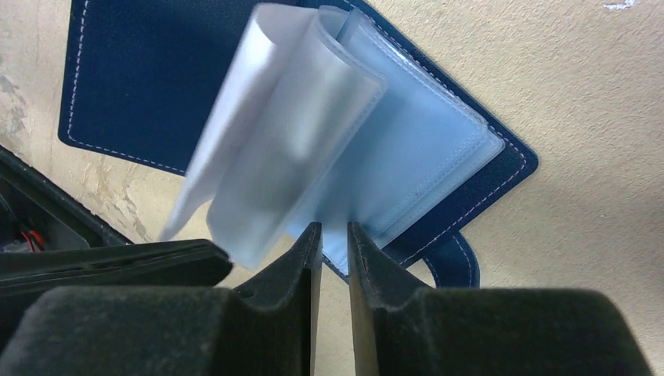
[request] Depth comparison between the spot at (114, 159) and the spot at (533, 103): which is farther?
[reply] The spot at (114, 159)
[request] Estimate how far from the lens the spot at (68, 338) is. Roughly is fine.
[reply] 3 cm
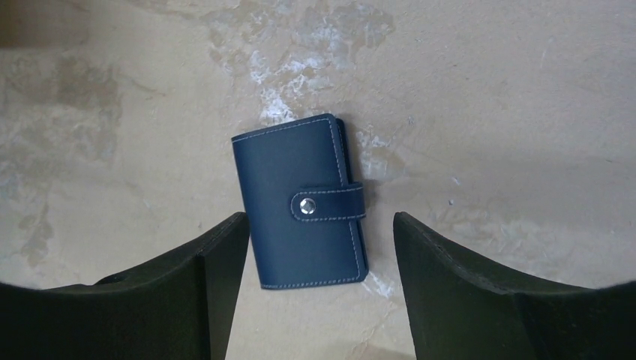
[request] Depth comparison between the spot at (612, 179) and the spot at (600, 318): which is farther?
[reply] The spot at (612, 179)
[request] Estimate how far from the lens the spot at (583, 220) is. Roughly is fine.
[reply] 17 cm
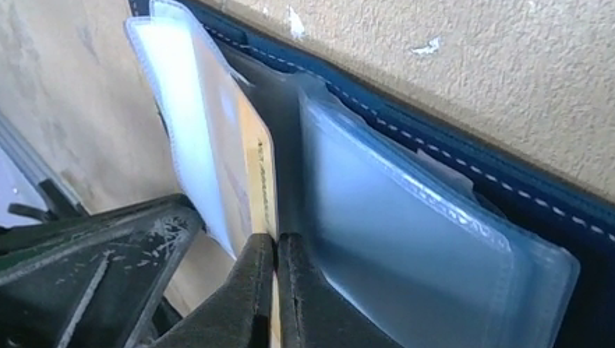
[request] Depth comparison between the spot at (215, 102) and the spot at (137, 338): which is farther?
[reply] The spot at (137, 338)
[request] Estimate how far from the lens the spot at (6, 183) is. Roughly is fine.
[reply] 69 cm
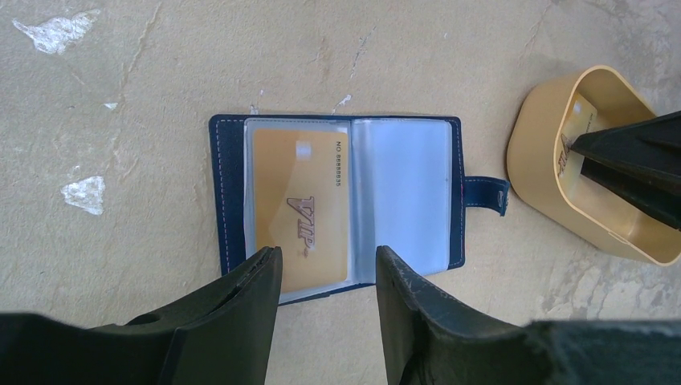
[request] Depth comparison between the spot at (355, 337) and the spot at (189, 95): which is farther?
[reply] The spot at (355, 337)
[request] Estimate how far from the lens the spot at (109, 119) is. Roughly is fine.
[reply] 16 cm
